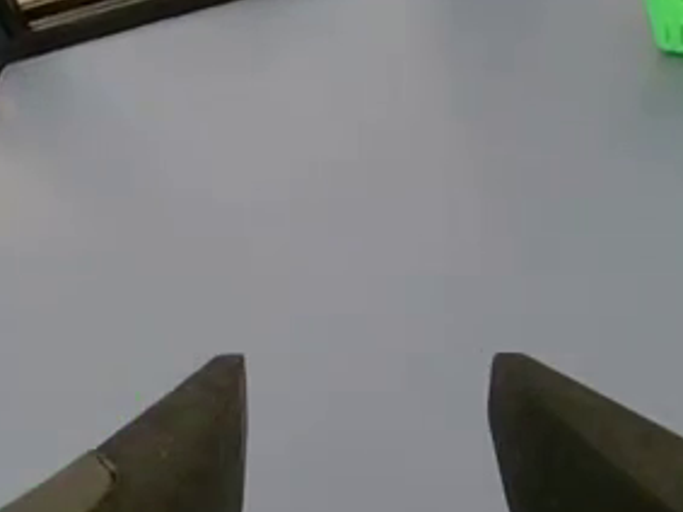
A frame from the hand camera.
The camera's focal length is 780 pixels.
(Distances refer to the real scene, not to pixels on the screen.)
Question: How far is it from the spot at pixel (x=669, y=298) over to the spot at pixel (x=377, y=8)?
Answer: About 28.7 centimetres.

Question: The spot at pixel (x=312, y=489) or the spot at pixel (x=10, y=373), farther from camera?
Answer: The spot at pixel (x=10, y=373).

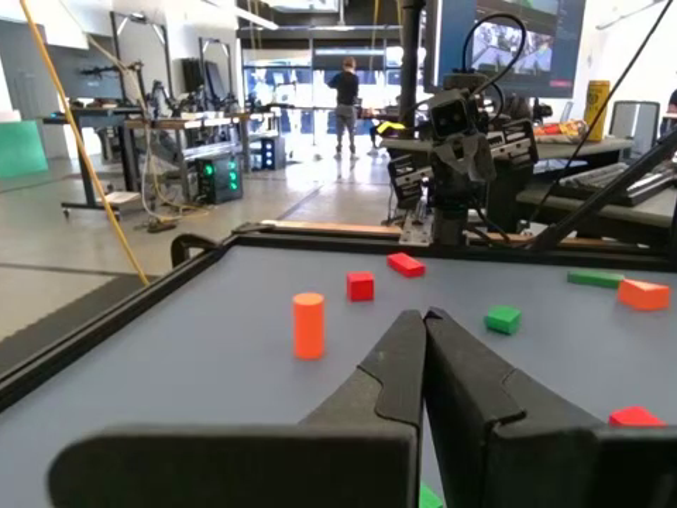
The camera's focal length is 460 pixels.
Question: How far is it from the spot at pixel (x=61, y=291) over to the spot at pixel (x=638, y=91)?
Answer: About 456.6 centimetres.

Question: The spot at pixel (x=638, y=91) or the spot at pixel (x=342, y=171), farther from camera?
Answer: The spot at pixel (x=342, y=171).

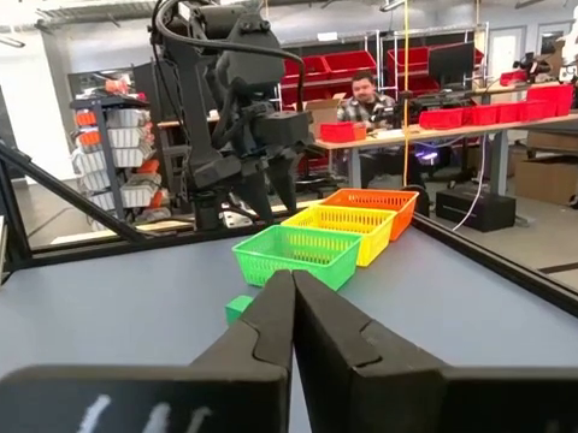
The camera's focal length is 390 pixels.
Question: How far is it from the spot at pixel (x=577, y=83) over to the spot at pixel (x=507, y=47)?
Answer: About 218.0 centimetres.

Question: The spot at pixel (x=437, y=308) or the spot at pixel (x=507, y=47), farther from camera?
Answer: The spot at pixel (x=507, y=47).

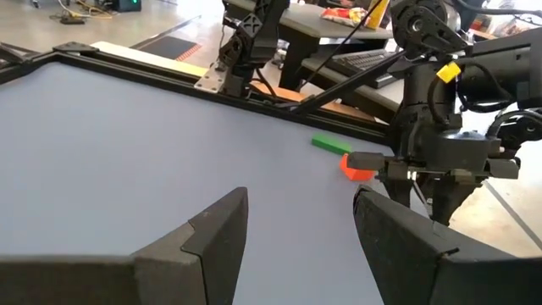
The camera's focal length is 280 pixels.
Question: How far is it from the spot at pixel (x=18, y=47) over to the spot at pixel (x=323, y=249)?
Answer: About 338.5 centimetres.

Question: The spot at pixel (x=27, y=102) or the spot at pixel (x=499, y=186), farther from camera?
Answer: The spot at pixel (x=499, y=186).

